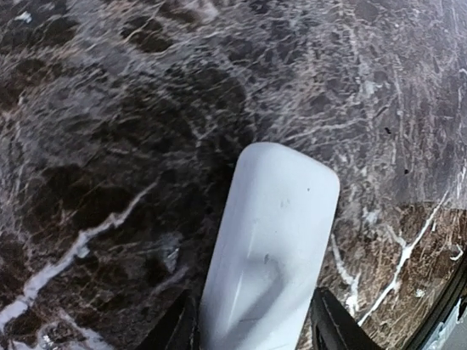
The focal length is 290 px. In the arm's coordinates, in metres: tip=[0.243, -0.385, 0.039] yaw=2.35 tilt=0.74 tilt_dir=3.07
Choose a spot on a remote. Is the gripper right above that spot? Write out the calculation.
Remote: at (273, 248)
Where the gripper would land: (256, 301)
Gap right in the picture ≈ 0.007 m
Gap up in the picture ≈ 0.020 m
Picture right, in the arm's axes = (cos(yaw), sin(yaw)) = (cos(2.35), sin(2.35)) = (-0.703, 0.711)
Picture up, in the arm's axes = (-sin(yaw), cos(yaw)) = (-0.711, -0.703)
Move = gap right * picture right + gap up * picture up = 0.007 * (-0.703, 0.711) + 0.020 * (-0.711, -0.703) = (-0.019, -0.009) m
Goal = tip + move = (0.243, -0.385) + (-0.019, -0.009) = (0.224, -0.394) m
Length of the move = sqrt((-0.019)^2 + (-0.009)^2) = 0.021 m
Lined up (within 0.02 m)? 0.021 >= 0.02, so no
